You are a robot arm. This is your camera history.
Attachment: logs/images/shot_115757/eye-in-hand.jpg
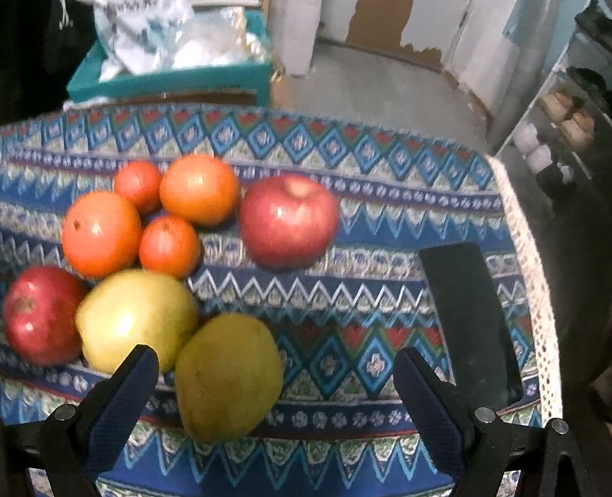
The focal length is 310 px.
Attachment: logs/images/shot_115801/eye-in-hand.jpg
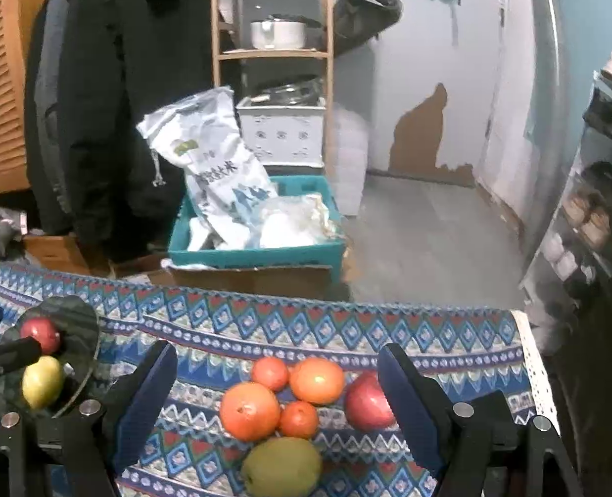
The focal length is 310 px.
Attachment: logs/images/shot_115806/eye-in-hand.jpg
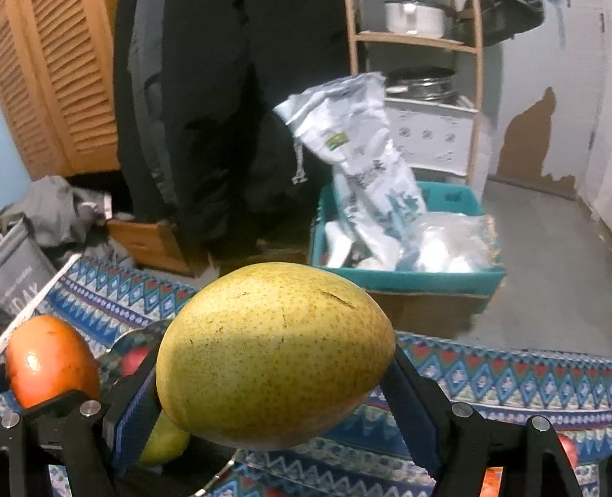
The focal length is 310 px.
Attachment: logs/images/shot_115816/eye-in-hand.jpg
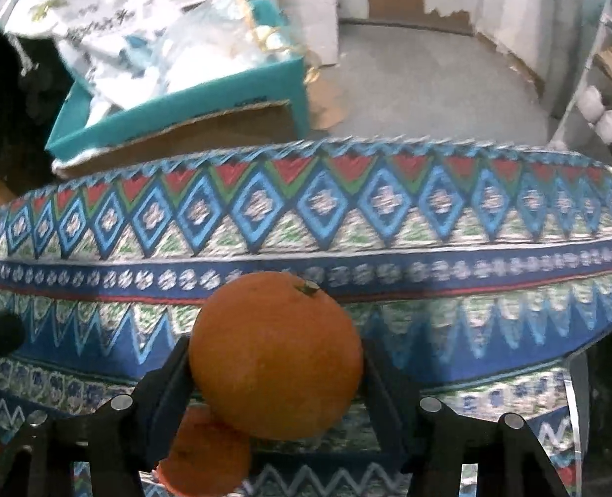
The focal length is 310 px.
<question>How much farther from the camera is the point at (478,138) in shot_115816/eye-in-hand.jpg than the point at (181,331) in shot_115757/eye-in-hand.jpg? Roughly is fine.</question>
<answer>565 mm</answer>
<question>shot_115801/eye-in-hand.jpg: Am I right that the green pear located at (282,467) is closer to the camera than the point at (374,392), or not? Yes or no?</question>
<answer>yes</answer>
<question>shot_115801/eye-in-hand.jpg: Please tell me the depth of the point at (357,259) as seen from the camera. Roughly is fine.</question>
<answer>roughly 1103 mm</answer>
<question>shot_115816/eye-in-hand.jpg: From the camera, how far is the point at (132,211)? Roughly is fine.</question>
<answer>roughly 178 mm</answer>
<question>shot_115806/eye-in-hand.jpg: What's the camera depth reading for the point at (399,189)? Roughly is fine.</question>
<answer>roughly 587 mm</answer>
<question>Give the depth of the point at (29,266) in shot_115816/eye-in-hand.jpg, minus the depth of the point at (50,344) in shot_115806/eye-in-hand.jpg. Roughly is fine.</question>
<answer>57 mm</answer>
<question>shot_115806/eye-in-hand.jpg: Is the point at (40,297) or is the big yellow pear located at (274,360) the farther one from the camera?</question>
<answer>the point at (40,297)</answer>
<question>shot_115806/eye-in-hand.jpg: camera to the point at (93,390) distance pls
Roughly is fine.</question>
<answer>roughly 122 mm</answer>
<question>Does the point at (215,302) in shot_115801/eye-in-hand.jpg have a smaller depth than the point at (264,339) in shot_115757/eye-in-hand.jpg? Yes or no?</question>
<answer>no</answer>
